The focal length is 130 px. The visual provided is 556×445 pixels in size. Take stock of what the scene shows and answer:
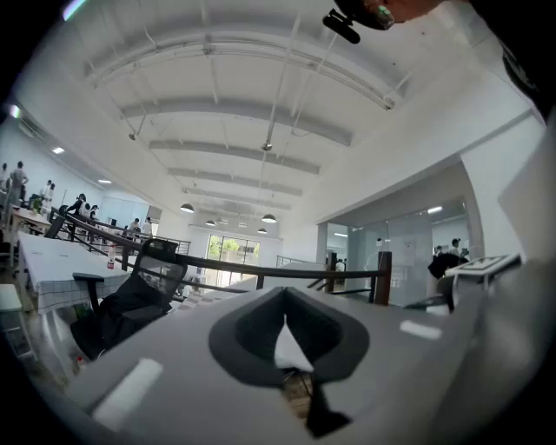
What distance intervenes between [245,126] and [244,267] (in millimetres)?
2983

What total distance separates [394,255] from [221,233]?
6946 mm

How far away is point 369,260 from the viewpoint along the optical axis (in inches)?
145.64

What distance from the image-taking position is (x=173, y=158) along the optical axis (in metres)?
3.44

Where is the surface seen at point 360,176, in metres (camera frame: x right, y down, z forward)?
(1.457, -0.843, 2.141)

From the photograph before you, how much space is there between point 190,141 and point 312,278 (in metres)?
4.39

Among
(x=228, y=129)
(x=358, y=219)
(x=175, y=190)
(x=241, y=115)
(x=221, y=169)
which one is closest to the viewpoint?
(x=241, y=115)

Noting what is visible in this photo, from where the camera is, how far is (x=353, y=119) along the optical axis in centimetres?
192.5

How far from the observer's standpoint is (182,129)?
2.47 meters

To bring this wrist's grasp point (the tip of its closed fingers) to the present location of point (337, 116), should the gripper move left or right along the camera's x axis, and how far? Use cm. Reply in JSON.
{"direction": "right", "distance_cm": 105.1}

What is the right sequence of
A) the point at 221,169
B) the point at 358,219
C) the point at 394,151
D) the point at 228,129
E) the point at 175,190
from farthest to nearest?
the point at 175,190
the point at 221,169
the point at 358,219
the point at 228,129
the point at 394,151

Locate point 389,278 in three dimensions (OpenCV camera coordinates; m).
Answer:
(1.472, 0.763, 1.401)

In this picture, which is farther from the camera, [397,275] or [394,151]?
[397,275]

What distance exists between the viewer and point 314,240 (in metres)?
4.11

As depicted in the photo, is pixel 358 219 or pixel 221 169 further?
pixel 221 169

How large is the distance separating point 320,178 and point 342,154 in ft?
3.72

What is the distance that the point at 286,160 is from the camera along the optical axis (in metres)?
3.54

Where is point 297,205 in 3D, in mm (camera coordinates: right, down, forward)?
(707, -726, 5565)

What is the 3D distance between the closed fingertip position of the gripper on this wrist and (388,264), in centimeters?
204.3

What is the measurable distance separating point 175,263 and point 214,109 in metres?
2.71

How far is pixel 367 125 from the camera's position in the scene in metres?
1.94

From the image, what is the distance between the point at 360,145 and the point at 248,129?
245.7 centimetres

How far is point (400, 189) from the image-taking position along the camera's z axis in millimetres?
1657

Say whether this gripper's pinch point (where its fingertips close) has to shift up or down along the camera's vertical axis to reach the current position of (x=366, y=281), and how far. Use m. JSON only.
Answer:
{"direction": "down", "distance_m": 1.812}

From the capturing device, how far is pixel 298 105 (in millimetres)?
1903

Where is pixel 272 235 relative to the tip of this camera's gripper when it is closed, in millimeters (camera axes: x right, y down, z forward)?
(-460, 651, 6661)

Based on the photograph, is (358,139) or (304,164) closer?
(358,139)
